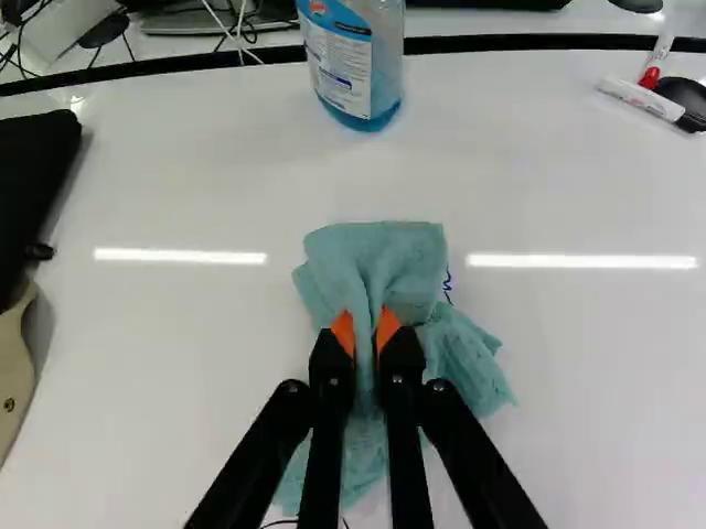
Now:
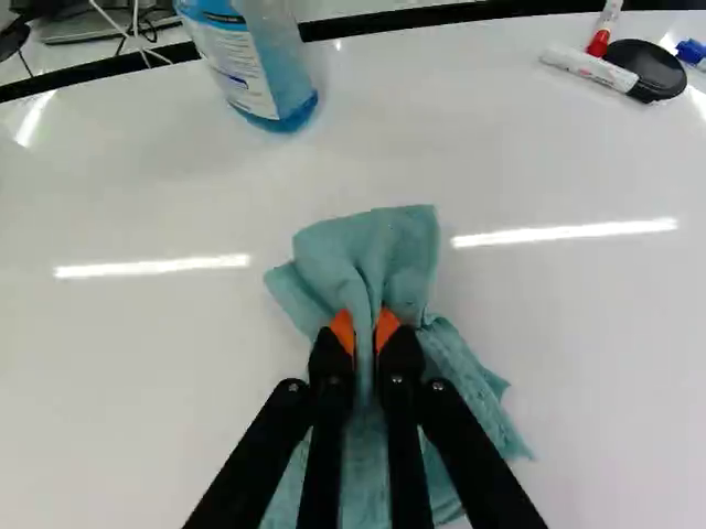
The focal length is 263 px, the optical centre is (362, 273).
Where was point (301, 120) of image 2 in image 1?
[382, 123]
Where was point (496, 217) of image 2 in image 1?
[557, 218]
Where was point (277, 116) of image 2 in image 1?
[369, 116]
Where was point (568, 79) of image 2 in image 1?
[621, 107]
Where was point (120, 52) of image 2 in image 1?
[219, 49]
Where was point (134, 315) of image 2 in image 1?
[229, 273]
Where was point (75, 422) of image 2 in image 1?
[170, 361]
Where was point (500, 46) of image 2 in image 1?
[561, 73]
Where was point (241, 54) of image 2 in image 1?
[356, 60]
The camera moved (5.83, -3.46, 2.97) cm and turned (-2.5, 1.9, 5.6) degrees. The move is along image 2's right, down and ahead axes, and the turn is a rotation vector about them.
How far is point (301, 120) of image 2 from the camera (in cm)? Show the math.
Same point in image 1: (382, 123)
Lens distortion: small
Corrected for the turn = (382, 123) rotated by (2.5, -1.9, -5.6) degrees = (358, 107)
Parallax in x = 358 − 301 = 57 px
Pixels from centre = 358 − 362 = -4 px
Depth = (focal length × move right − pixels from centre × move ahead) ÷ parallax = (263 × 5.83 − (-4) × 2.97) ÷ 57 = (1533.29 − (-11.88)) ÷ 57 = 1545.17 ÷ 57 = 27.1 cm
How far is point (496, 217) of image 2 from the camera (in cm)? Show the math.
Same point in image 1: (557, 218)
Lens distortion: small
Corrected for the turn = (557, 218) rotated by (2.5, -1.9, -5.6) degrees = (539, 189)
Parallax in x = 539 − 496 = 43 px
Pixels from centre = 539 − 362 = 177 px
Depth = (focal length × move right − pixels from centre × move ahead) ÷ parallax = (263 × 5.83 − 177 × 2.97) ÷ 43 = (1533.29 − 525.69) ÷ 43 = 1007.6 ÷ 43 = 23.4 cm
